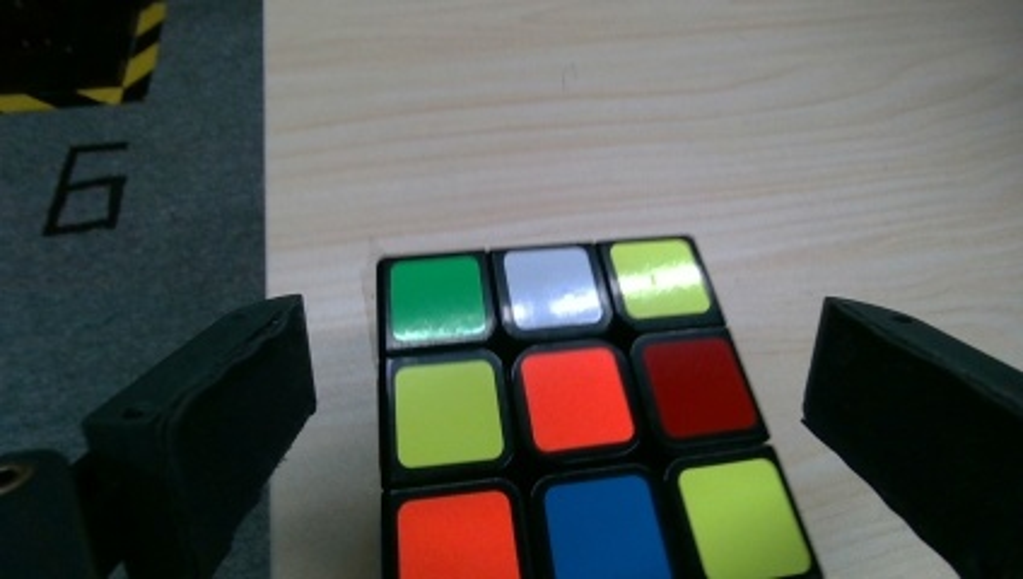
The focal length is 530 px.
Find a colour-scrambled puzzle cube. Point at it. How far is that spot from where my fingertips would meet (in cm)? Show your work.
Where the fingertips would meet: pixel (556, 324), depth ≈ 11.4 cm
Colour-scrambled puzzle cube: pixel (568, 401), depth ≈ 7.7 cm
Forward = object depth − fingertip depth = 7.7 − 11.4 = -3.7 cm
Right of the fingertips ≈ -0.1 cm
Down from the fingertips ≈ 0.9 cm
Total distance = √(forward² + right² + down²) = √((-3.7)² + (-0.1)² + 0.9²) = 3.8 cm
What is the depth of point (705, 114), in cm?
19.7
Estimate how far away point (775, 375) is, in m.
0.144
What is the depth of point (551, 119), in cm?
19.0
